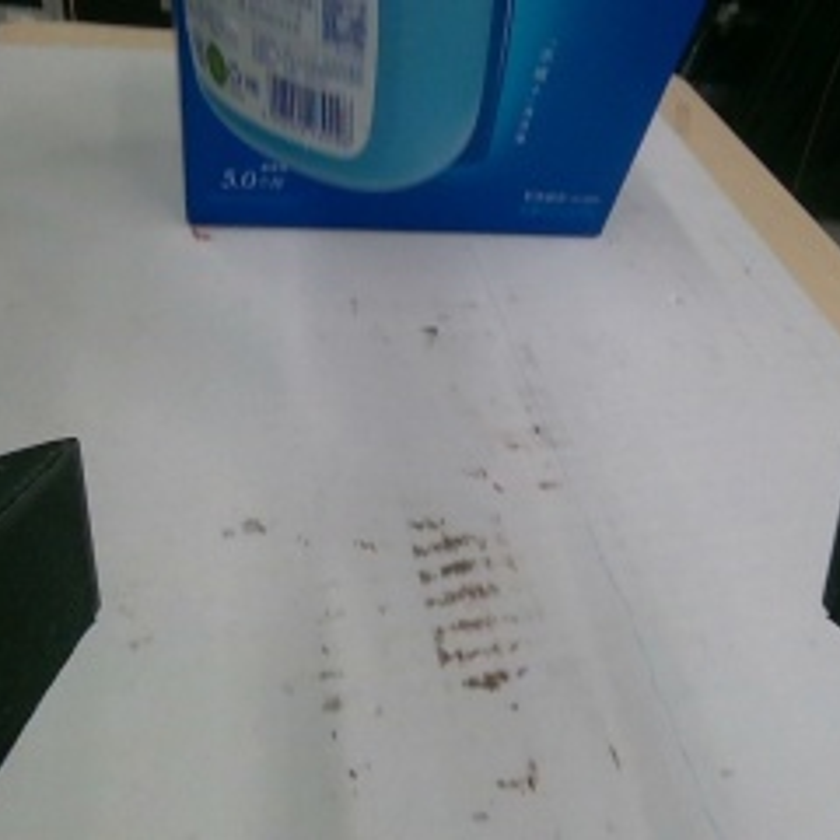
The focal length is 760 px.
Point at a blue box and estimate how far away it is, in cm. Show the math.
Position in the image: (467, 127)
Edge pixels: (183, 117), (649, 117)
Apparent size = 649 - 183 = 466 px
True size: about 24.2 cm
Distance from the camera = focal length * true size / apparent size = 760 * 24.2 / 466 = 39.5 cm
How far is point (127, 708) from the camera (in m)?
0.240
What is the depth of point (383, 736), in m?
0.246
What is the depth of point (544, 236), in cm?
45.8
